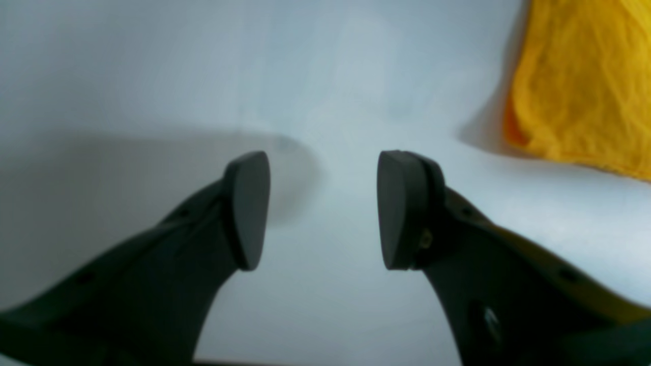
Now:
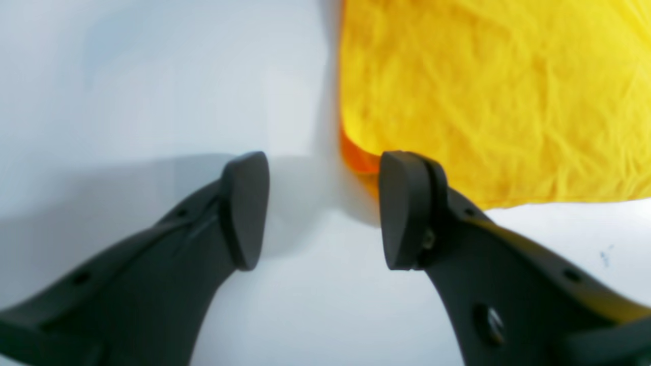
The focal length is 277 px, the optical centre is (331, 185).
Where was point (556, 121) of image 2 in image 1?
out of view
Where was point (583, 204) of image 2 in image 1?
out of view
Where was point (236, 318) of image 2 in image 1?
hidden
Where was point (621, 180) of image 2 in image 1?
out of view
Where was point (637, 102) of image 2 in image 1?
out of view
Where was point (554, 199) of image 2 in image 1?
out of view
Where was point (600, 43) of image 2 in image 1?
out of view
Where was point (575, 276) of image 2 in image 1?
on the gripper
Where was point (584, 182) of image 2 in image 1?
out of view
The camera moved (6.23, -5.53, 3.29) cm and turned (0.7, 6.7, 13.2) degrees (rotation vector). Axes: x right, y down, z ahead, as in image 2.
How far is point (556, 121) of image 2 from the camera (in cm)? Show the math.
Same point in image 1: out of view, so can't triangulate
Depth ~ 16.7 cm
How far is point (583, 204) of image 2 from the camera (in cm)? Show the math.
Same point in image 1: out of view, so can't triangulate
Depth ~ 17.5 cm
